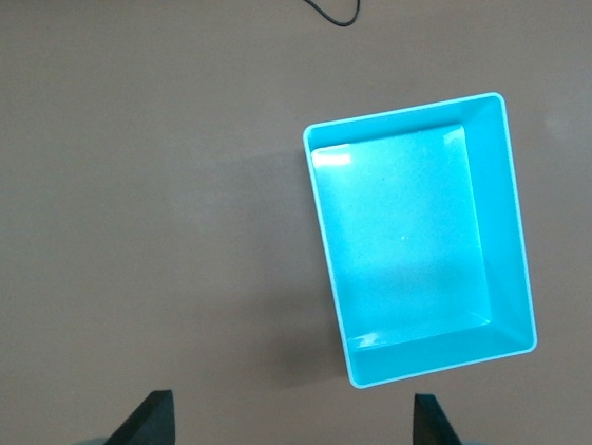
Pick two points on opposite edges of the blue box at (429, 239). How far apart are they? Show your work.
Physical size ≈ 25.9 cm
Endpoints: (326, 258), (521, 223)
Size in the image = √((521 - 326)² + (258 - 223)²) = 198 px
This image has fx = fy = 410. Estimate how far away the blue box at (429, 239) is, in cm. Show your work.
Distance from the camera = focal length · physical size / size in the image = 410 · 25.9 / 198 = 53.6 cm
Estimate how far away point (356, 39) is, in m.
0.57
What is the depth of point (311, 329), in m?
0.59
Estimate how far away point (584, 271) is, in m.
0.61
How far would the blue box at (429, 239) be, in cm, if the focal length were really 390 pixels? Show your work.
Distance from the camera = focal length · physical size / size in the image = 390 · 25.9 / 198 = 51.0 cm
